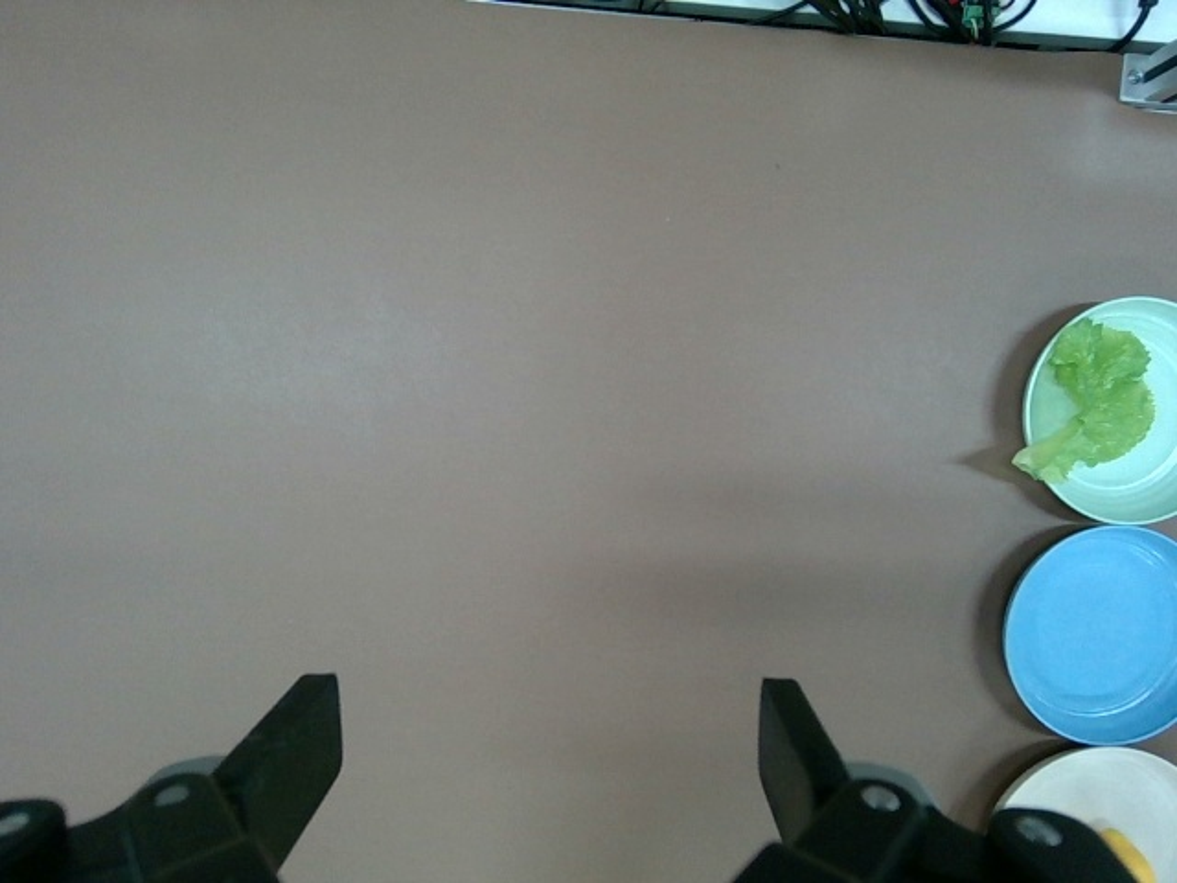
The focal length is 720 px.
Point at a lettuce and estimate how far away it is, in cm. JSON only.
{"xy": [1097, 359], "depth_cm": 61.0}
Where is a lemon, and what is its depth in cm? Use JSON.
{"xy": [1133, 854], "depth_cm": 63.9}
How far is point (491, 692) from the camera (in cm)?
62.2
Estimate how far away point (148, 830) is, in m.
0.097
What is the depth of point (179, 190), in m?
0.585
